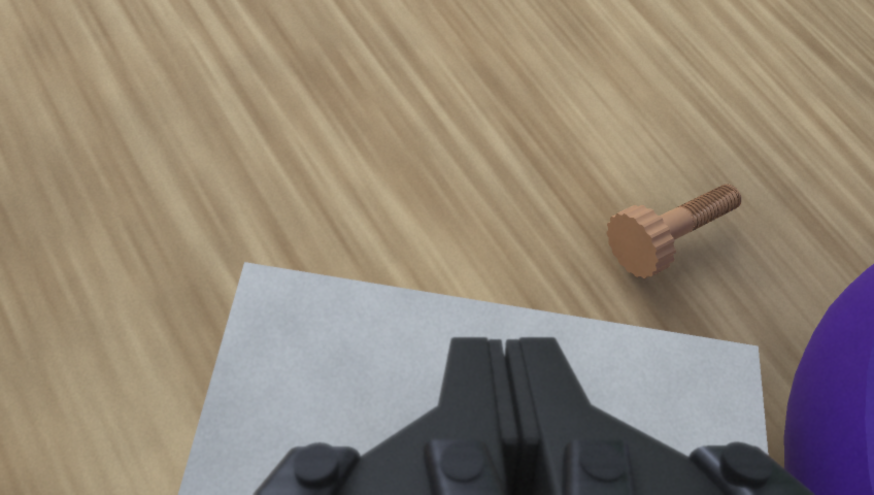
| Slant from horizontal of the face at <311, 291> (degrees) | 0° |
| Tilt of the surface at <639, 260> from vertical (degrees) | 0° |
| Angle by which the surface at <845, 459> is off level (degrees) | 89° |
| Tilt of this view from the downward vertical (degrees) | 22° |
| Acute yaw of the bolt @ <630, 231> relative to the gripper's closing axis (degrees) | 27° |
